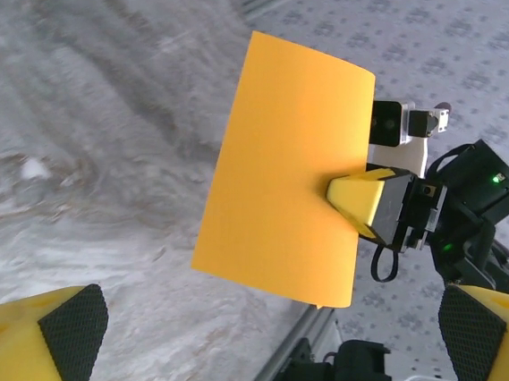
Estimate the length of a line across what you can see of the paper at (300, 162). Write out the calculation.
Real size: about 17.7 cm
Edges: (268, 291), (327, 55)
Apparent size = sqrt((327 - 268)^2 + (291 - 55)^2) = 243 px
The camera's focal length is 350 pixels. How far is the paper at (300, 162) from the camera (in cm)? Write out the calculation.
Distance = focal length * real size / apparent size = 350 * 17.7 / 243 = 25.5 cm
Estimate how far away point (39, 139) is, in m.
0.28
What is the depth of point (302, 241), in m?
0.26
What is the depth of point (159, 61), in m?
0.47
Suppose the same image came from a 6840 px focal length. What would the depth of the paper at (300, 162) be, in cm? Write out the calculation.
Distance = focal length * real size / apparent size = 6840 * 17.7 / 243 = 498.2 cm
